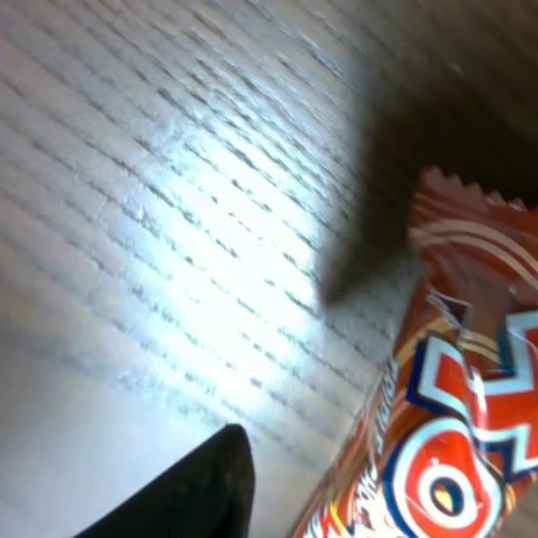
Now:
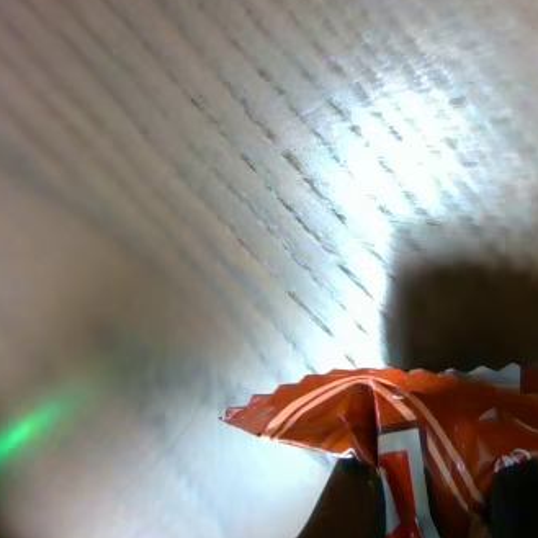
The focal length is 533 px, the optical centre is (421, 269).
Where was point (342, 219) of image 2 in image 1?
[19, 90]
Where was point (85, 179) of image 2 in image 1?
out of view
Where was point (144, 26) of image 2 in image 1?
out of view
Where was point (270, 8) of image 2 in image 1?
out of view
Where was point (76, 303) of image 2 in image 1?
out of view
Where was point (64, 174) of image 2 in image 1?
out of view
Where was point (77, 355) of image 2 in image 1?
out of view
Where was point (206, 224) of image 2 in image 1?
out of view
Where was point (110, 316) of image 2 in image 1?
out of view
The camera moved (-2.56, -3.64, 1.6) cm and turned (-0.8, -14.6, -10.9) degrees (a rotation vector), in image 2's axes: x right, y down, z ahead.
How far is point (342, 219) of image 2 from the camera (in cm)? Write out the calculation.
Match in image 1: (19, 90)
Lens distortion: too large to triangulate
Depth by eye ≈ 9.4 cm
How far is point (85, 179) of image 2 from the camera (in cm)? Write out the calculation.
Match in image 1: out of view, so can't triangulate
Depth by eye ≈ 11.1 cm
